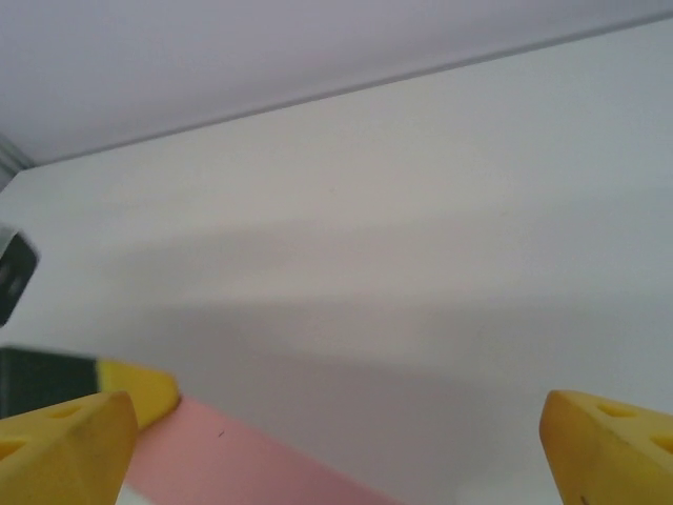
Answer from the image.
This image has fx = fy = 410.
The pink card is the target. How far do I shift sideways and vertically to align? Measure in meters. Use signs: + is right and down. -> (-0.058, 0.078)
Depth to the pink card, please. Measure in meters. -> 0.169
